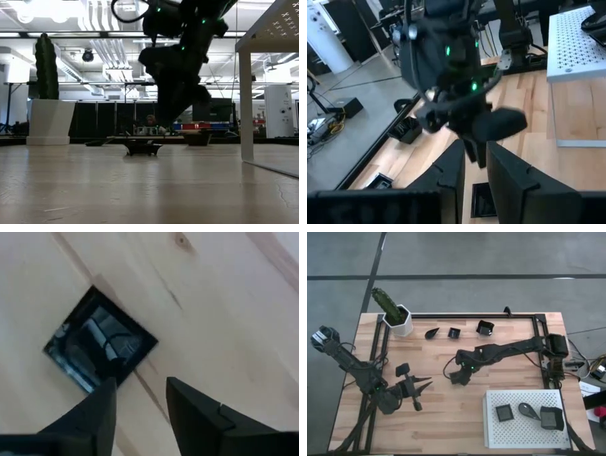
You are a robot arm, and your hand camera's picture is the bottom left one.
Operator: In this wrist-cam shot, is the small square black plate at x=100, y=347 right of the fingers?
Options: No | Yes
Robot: No
